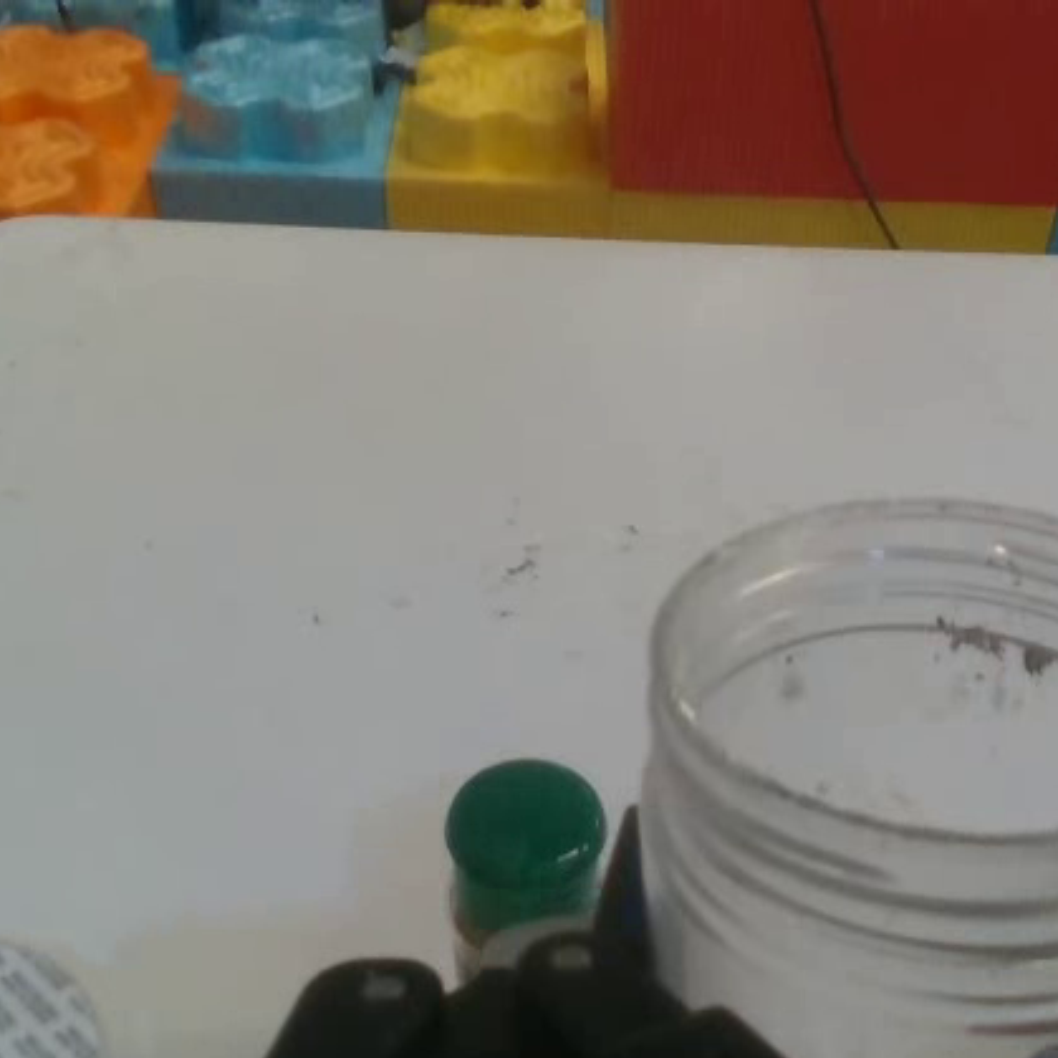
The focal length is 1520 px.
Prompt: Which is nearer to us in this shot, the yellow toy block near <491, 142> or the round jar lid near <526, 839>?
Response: The round jar lid

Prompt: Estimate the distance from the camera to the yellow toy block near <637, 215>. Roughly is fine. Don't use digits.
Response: Ninety-seven centimetres

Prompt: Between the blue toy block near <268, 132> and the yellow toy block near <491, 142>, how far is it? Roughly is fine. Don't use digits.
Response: Fourteen centimetres

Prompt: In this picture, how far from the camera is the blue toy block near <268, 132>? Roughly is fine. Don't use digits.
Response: Ninety-five centimetres

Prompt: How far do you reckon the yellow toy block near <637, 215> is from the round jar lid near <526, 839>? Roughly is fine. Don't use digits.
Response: Seventy centimetres

